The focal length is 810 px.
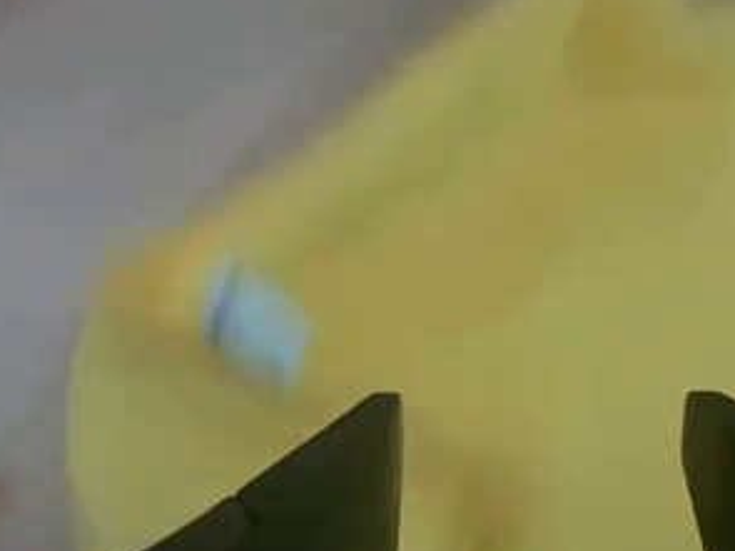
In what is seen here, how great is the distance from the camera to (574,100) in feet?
0.679

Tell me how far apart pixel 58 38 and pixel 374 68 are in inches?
3.10

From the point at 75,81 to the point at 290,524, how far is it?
165 millimetres

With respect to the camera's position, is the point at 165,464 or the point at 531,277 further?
the point at 531,277

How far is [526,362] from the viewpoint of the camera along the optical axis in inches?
6.62

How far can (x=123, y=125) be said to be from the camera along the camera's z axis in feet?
0.651

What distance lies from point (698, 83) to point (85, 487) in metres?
0.178

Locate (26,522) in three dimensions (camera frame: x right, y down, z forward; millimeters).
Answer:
(-60, 44, 150)

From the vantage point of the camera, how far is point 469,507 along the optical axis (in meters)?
0.153

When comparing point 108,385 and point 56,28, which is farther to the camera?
point 56,28

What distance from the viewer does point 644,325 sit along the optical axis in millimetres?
173

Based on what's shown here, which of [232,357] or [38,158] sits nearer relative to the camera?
[232,357]

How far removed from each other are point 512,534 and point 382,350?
0.149ft

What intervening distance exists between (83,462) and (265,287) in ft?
0.159

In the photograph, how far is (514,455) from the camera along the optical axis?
0.518 feet

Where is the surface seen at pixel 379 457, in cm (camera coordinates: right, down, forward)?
(0.2, 1.9, 8.6)

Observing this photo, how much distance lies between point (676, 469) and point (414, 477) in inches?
2.08

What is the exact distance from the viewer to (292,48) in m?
0.213

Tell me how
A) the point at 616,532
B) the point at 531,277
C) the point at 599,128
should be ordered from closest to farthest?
1. the point at 616,532
2. the point at 531,277
3. the point at 599,128

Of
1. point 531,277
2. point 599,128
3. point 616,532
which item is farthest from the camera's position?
point 599,128

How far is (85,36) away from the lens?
0.699 feet

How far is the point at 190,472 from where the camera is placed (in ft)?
0.509

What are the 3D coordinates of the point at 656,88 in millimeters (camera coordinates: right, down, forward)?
(78, -50, 211)
